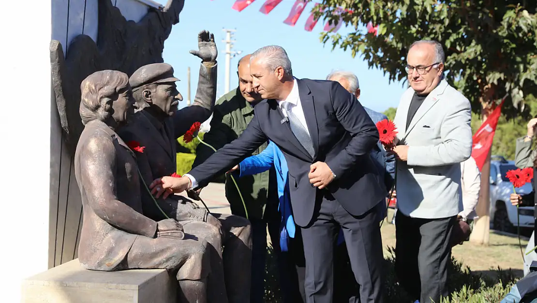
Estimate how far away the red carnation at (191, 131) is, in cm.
391.0
